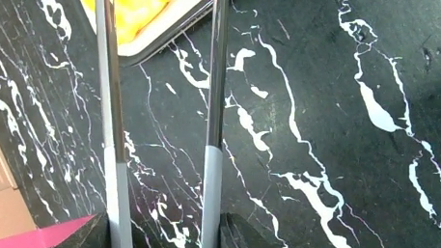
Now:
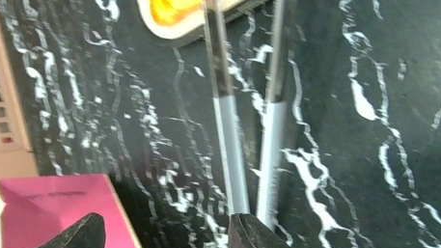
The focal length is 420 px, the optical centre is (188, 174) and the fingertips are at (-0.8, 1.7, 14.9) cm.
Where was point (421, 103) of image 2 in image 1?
out of view
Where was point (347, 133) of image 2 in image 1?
[362, 150]
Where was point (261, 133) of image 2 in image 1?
[256, 156]
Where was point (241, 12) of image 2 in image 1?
[205, 12]
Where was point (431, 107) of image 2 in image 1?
out of view
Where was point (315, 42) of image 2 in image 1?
[302, 39]
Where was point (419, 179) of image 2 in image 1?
out of view
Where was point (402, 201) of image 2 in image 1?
out of view
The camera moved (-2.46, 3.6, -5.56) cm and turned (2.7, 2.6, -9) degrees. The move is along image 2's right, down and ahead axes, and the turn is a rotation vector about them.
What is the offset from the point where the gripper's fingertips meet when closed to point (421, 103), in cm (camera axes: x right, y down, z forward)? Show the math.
In image 1: out of view, so can't triangulate
Depth: about 22.9 cm
Right of the camera = (x - centre x) * depth / focal length = (421 - 188) * 22.9 / 420 = 12.7 cm
Down from the camera = (y - centre y) * depth / focal length = (103 - 174) * 22.9 / 420 = -3.9 cm
From the fingertips = (right, down, depth) - fingertips = (12.7, -3.9, 22.9) - (-0.8, 1.7, 14.9) = (13.5, -5.6, 8.0) cm
Between the fingers? no
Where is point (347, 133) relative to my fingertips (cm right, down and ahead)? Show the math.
In image 1: (362, 150)
Lens distortion: small
With the camera's turn undone = (362, 150) rotated by (-2.7, -2.6, 9) degrees = (340, 196)
Shift in y = 196 - 133 = 63 px
Pixels from centre = 196 - 174 = 22 px
Depth = (focal length * move down - pixels from centre * move ahead) / shift = (420 * 3.6 - 22 * (-5.56)) / 63 = (1512 - (-122.32)) / 63 = 1634.32 / 63 = 25.9 cm
Right of the camera = (x - centre x) * depth / focal length = (347 - 188) * 25.9 / 420 = 9.8 cm
Down from the camera = (y - centre y) * depth / focal length = (133 - 174) * 25.9 / 420 = -2.5 cm
From the fingertips = (right, down, depth) - fingertips = (9.8, -2.5, 25.9) - (-0.8, 1.7, 14.9) = (10.6, -4.2, 11.0) cm
Between the fingers? no
